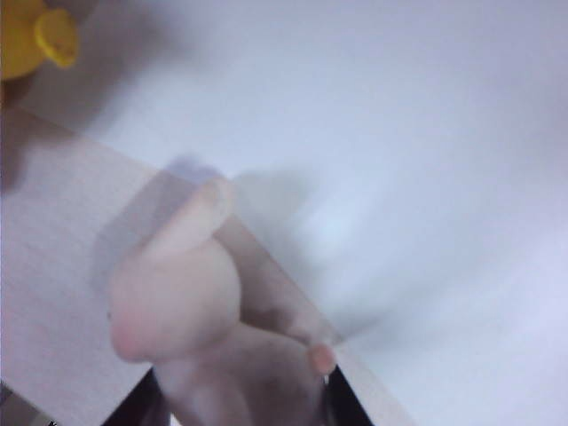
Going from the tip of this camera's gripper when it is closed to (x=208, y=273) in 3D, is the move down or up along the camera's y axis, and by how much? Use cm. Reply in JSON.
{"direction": "up", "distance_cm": 2.4}

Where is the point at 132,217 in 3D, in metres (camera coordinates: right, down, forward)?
(-0.040, 0.002, 0.105)

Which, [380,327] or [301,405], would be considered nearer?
[301,405]

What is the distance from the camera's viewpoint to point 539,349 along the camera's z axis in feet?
0.364

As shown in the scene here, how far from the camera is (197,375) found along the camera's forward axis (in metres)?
0.085

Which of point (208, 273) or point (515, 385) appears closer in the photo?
point (208, 273)

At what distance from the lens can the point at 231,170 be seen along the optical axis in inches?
3.96

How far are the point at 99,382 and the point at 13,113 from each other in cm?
7.7

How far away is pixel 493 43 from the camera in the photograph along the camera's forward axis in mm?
90

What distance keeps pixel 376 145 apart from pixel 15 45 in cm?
7.6

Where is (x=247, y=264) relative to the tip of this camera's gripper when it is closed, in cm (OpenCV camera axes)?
(-0.2, -2.3, 1.2)

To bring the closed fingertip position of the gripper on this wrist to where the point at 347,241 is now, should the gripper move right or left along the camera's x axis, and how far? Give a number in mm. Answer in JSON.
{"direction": "right", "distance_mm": 24}

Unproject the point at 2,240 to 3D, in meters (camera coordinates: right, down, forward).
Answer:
(-0.076, 0.008, 0.108)

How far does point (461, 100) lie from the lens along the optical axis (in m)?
0.094

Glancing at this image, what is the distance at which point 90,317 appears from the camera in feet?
0.371

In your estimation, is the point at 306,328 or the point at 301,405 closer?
the point at 301,405

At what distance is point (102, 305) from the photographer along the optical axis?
0.367ft

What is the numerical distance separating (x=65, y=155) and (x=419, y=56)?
0.088 meters

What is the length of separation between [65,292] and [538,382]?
13.4cm

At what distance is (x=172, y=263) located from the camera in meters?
0.086

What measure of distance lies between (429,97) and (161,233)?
0.223ft

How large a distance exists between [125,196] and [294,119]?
4.7cm

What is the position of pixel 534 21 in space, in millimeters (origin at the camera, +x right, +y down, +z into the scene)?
(54, -42, 89)

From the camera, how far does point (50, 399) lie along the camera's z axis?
0.397ft

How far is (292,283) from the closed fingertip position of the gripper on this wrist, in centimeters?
2.4
